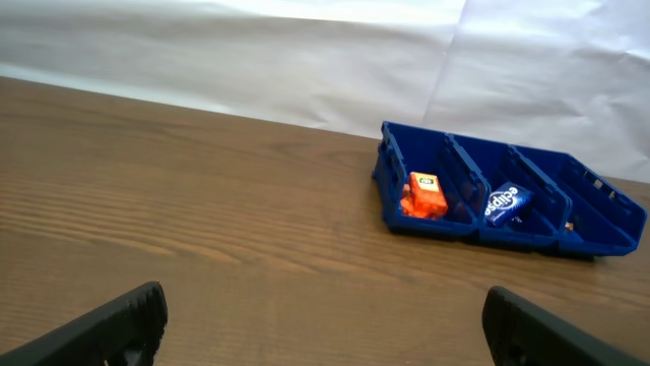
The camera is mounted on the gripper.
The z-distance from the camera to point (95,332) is 73 mm.
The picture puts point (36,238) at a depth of 300 mm.
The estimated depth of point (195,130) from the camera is 535 mm.
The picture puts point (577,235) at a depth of 449 mm.
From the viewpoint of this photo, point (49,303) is 251 mm away.
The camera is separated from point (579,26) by 520 mm.
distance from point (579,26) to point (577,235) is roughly 334 mm
